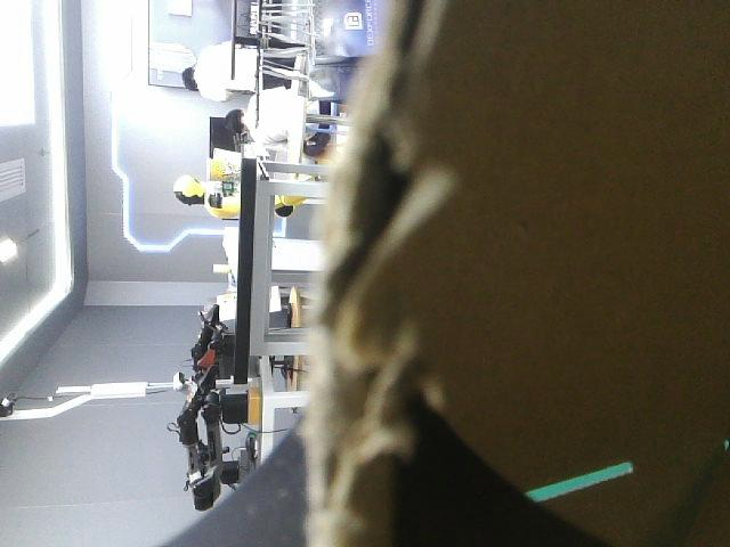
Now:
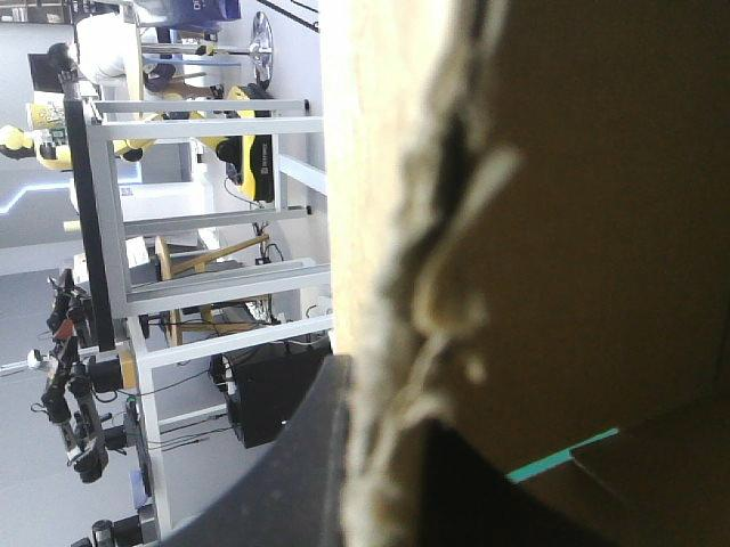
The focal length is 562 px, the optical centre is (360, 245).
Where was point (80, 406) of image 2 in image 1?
[208, 432]
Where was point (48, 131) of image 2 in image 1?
[220, 183]
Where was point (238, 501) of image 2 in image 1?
on the gripper
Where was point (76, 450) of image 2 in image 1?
[198, 474]
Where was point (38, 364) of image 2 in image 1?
[181, 386]
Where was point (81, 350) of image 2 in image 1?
[217, 380]
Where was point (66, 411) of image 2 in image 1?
[195, 436]
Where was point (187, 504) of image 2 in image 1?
out of view
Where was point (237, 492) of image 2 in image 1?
on the gripper
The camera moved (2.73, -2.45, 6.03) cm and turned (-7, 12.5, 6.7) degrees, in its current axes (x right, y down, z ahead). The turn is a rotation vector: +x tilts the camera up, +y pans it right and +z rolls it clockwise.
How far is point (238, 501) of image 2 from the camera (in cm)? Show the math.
Match in image 1: it moves with the camera, so can't triangulate
Depth ~ 6.8 cm
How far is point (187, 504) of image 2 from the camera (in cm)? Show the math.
Match in image 1: out of view, so can't triangulate
Depth ~ 272.9 cm
